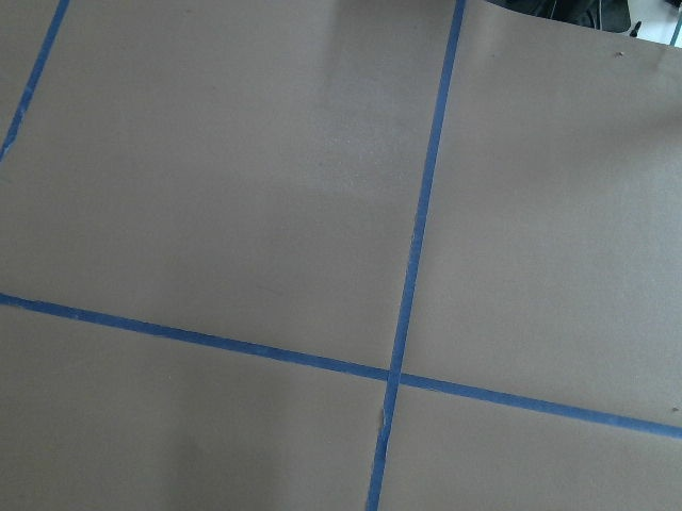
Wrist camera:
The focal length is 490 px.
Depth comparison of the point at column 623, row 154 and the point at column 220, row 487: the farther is the point at column 623, row 154.
